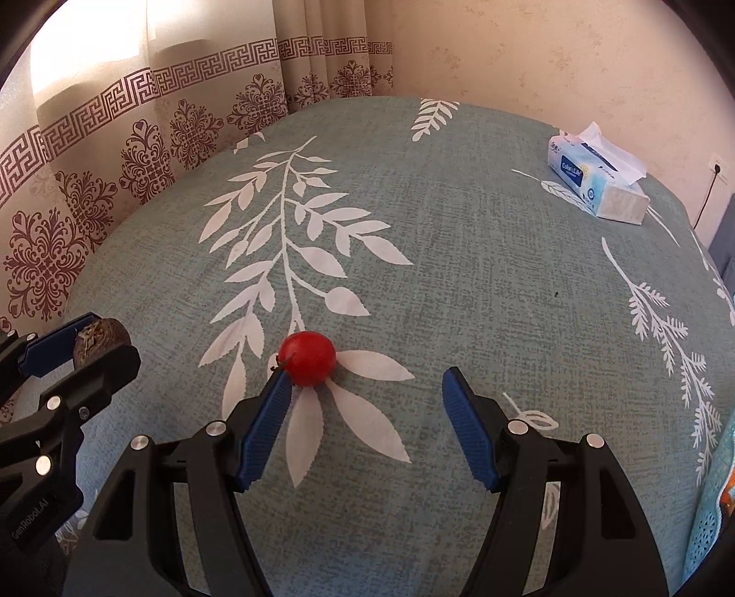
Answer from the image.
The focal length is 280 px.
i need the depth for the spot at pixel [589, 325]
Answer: 14.2 cm
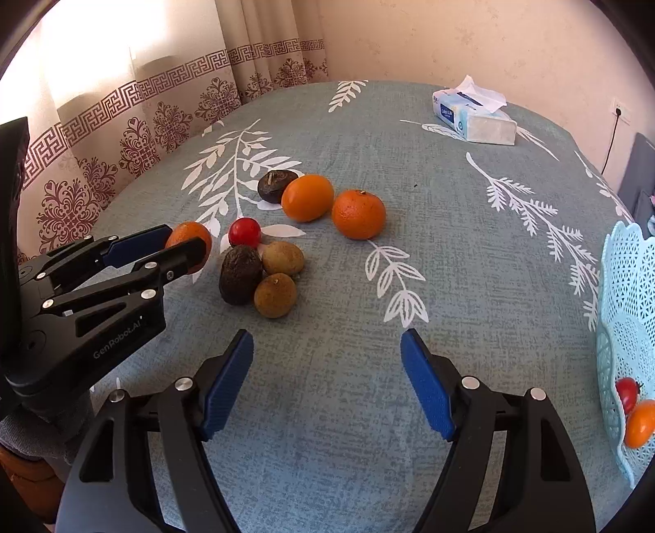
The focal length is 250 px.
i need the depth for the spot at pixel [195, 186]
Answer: 28.1 cm
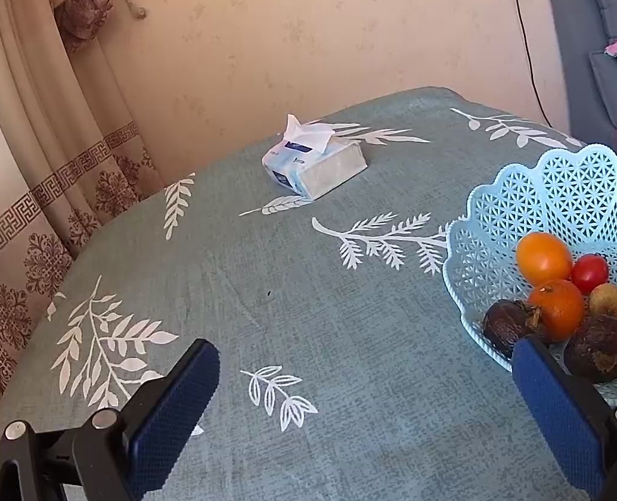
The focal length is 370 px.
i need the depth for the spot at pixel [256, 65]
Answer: 110.5 cm
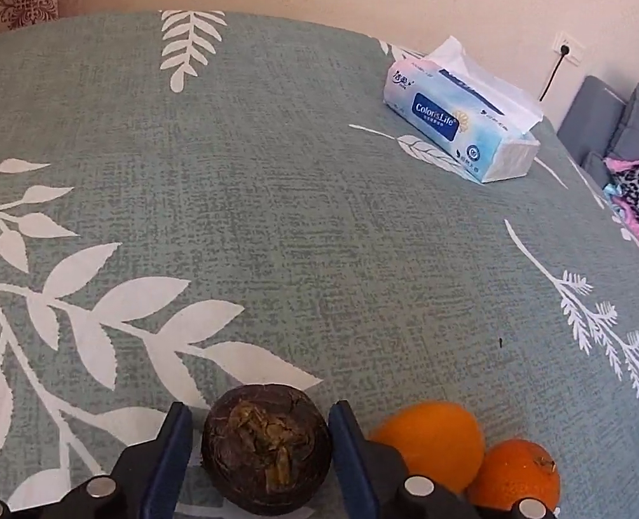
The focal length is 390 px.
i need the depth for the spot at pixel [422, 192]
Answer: 24.6 cm
